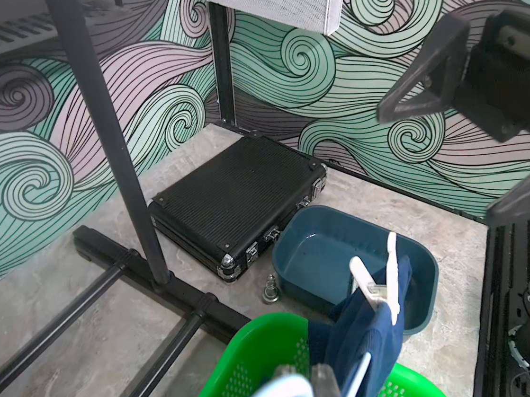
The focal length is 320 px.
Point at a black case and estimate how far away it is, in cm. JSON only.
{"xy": [227, 209], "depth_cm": 55.4}
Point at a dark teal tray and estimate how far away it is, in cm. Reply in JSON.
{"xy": [325, 235], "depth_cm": 59.5}
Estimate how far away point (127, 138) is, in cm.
66.2
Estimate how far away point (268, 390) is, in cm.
7.1
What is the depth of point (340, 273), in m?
0.545
